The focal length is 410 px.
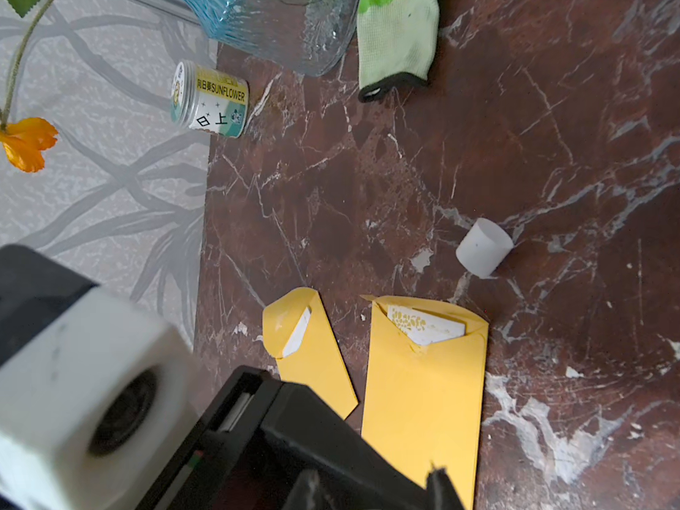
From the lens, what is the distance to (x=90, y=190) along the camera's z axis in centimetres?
70.9

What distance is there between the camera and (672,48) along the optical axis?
16.9 cm

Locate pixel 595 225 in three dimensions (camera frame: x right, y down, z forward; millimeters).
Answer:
(124, -13, 192)

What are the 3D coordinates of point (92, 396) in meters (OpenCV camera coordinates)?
(-0.047, 0.025, 0.084)

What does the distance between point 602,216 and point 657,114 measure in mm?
46

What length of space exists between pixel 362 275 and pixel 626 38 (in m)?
0.227

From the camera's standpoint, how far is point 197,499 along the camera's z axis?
0.422 ft

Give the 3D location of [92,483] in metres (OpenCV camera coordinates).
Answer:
(-0.053, 0.046, 0.094)

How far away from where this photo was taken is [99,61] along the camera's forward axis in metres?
0.707

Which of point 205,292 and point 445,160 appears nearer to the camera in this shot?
point 445,160

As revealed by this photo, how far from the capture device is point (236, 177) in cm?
61.9

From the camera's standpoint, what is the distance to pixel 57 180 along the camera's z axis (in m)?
0.686

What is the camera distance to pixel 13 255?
0.089 metres

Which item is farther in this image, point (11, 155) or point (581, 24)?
point (11, 155)

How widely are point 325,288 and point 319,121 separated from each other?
0.160 m

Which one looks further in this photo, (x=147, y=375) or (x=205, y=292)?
(x=205, y=292)

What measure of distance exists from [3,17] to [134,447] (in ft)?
2.598

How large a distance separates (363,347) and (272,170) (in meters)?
0.263

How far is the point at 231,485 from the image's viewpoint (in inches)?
5.21

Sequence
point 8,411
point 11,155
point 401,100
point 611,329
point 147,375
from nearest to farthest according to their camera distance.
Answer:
point 8,411
point 147,375
point 611,329
point 401,100
point 11,155

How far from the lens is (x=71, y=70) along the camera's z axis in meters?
0.689

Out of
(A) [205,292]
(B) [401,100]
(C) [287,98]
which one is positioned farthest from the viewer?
(A) [205,292]

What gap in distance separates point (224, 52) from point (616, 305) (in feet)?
2.327
